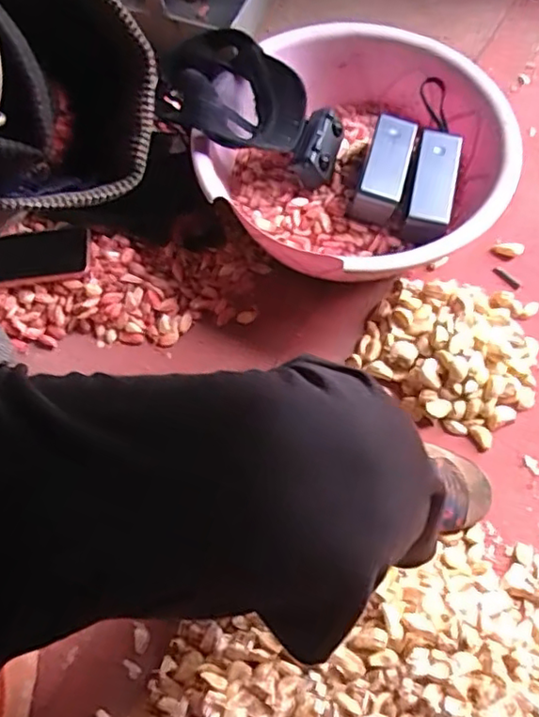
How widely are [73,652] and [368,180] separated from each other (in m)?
0.584

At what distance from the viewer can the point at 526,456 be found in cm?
67.7

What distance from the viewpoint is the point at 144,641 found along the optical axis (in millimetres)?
612

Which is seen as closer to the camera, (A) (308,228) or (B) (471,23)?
(A) (308,228)

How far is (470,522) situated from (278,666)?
0.235 metres

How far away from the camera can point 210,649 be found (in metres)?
0.593

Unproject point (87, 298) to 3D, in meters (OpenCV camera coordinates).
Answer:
(-0.224, -0.076, 0.747)

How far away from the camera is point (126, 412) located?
257 mm

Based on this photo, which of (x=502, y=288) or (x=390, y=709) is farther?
(x=502, y=288)

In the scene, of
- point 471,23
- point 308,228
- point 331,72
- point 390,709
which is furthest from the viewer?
point 471,23

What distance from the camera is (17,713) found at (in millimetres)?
578

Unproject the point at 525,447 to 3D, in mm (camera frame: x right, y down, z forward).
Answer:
(285, 98, 683)

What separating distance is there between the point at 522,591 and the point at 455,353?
24.9 cm

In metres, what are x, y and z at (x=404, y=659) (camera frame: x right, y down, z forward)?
(0.119, 0.265, 0.552)

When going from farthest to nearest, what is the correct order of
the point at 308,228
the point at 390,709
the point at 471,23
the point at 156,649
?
the point at 471,23
the point at 308,228
the point at 156,649
the point at 390,709

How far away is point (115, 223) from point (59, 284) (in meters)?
0.107

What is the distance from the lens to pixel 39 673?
1.993 feet

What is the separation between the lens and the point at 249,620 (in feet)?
1.937

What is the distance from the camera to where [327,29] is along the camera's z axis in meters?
0.791

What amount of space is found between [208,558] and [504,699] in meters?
0.434

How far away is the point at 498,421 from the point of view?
686 millimetres

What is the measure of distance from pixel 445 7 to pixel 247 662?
1.005m

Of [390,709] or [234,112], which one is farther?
[234,112]
